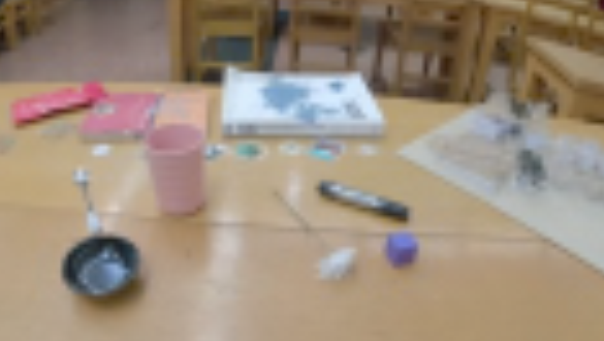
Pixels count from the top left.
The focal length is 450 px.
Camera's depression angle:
34°
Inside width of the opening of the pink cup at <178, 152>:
7 cm
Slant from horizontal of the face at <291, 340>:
0°
